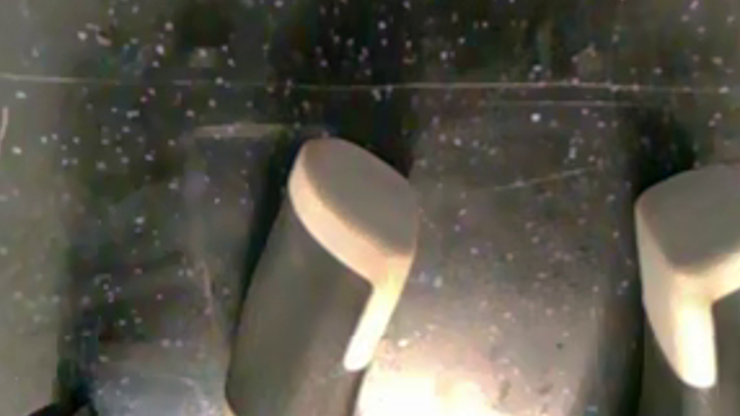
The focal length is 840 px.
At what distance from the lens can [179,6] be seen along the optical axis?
0.08 meters

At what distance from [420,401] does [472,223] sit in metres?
0.02

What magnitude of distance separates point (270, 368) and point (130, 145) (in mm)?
26

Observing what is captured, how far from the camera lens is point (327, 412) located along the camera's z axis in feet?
0.28

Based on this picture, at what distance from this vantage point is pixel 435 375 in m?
0.10

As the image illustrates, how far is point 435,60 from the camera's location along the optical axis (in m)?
0.08

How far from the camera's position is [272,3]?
0.249 ft

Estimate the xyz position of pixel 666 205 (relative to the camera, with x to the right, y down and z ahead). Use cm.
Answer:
(2.9, 0.0, 8.2)

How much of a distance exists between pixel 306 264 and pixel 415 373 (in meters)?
0.02

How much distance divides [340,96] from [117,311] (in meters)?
0.04

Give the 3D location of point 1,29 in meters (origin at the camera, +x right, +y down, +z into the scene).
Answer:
(-0.034, -0.017, 0.079)

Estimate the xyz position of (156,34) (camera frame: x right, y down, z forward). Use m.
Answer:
(-0.020, -0.016, 0.078)

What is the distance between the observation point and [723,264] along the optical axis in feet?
0.25

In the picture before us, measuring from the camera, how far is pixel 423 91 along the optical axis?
0.08 metres

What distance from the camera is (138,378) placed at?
3.86 inches

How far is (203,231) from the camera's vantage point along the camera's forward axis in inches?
3.51

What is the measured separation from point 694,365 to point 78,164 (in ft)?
0.21
